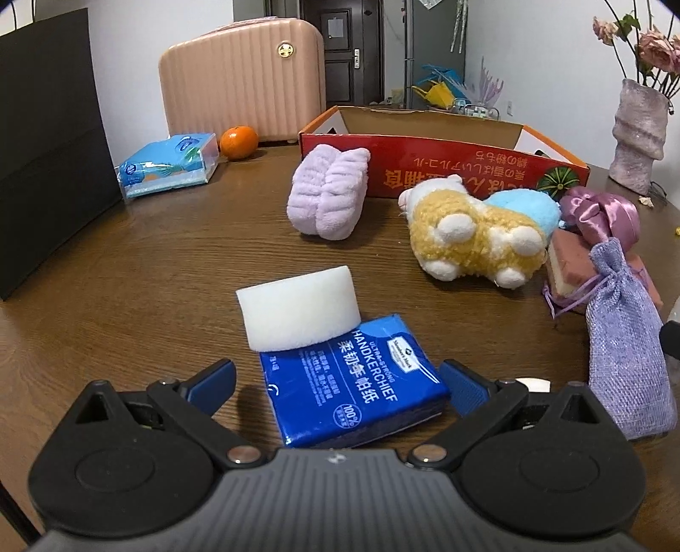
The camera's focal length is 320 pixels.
[request] Between point (521, 359) and point (120, 128), which is nearer the lens?
[reply] point (521, 359)
[request] Point (573, 98) is it farther from camera than point (268, 254)? Yes or no?
[reply] yes
[request] which of point (445, 396) and point (384, 260) does the camera see from farther away
[reply] point (384, 260)
[request] I want to know how far point (145, 62) is from the camera. Give it in mm.
[reply] roughly 2023 mm
[request] How far from point (573, 98) is point (120, 128), in mm?
[reply] roughly 3735 mm
